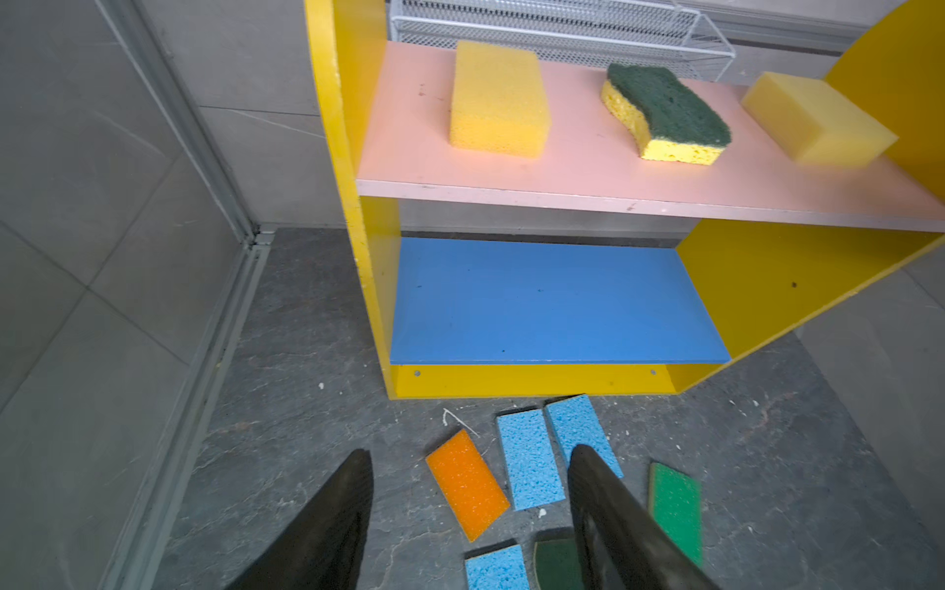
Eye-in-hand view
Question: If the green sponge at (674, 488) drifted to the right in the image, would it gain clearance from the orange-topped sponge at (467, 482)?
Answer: Yes.

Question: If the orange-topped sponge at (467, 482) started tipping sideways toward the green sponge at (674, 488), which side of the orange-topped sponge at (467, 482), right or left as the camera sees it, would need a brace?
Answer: Right.

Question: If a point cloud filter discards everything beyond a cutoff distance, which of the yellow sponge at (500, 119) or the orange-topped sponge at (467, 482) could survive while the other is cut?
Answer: The yellow sponge.

